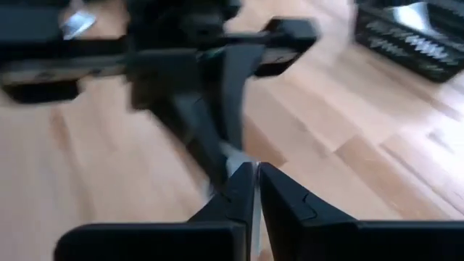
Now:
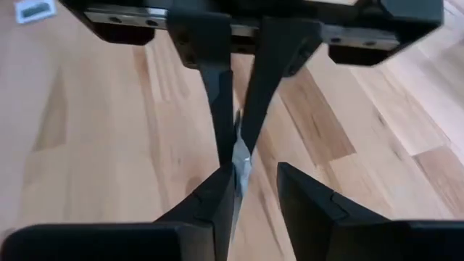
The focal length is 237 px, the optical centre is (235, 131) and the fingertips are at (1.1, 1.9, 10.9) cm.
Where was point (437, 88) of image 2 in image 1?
[341, 87]
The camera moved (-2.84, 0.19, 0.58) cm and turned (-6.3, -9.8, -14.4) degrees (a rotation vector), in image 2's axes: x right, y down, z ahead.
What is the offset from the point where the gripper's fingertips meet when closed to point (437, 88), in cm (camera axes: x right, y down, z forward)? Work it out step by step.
Same point in image 1: (341, 87)
Lens distortion: small, but there's too little parallax to triangulate reliably
Estimated depth ≈ 24.4 cm
Right of the camera ≈ 21.1 cm
Down from the camera ≈ -4.4 cm
Offset = (right, down, depth) − fingertips = (21.1, -4.4, 24.4) − (1.1, 1.9, 10.9) = (20.0, -6.3, 13.5) cm
Would the fingertips close on that exact spot? no
